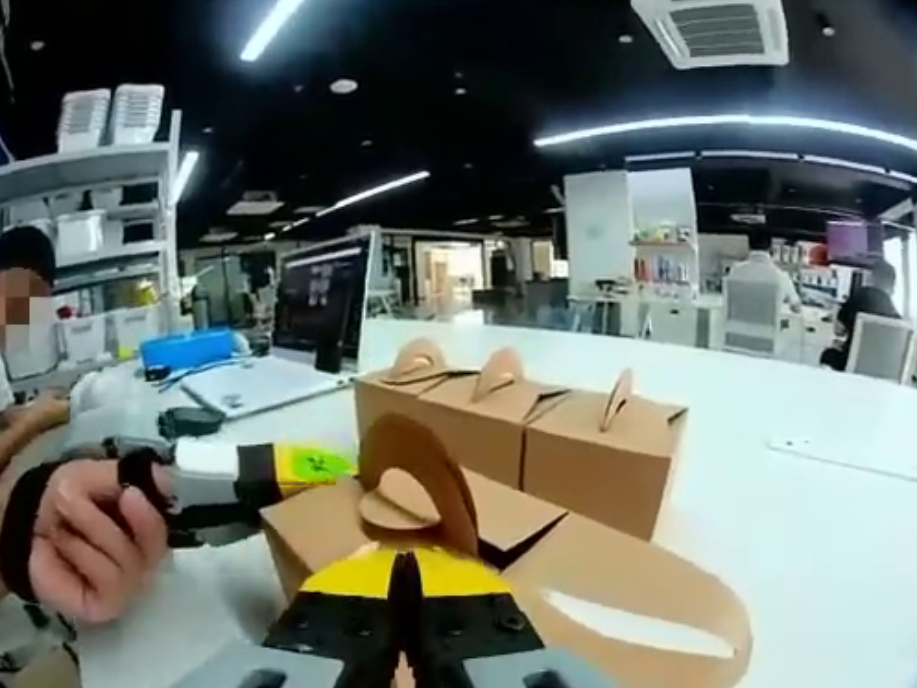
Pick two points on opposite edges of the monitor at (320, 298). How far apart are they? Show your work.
Physical size ≈ 22.5 cm
Endpoints: (312, 353), (329, 242)
Size in the image = √((329 - 312)² + (353 - 242)²) = 112 px
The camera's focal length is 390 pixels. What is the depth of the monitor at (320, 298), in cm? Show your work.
Distance = focal length · physical size / size in the image = 390 · 22.5 / 112 = 78.3 cm
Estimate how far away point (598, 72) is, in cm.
207.1
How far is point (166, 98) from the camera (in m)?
2.22
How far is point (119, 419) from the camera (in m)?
0.18
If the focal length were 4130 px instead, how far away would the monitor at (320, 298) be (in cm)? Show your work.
Distance = focal length · physical size / size in the image = 4130 · 22.5 / 112 = 829.7 cm
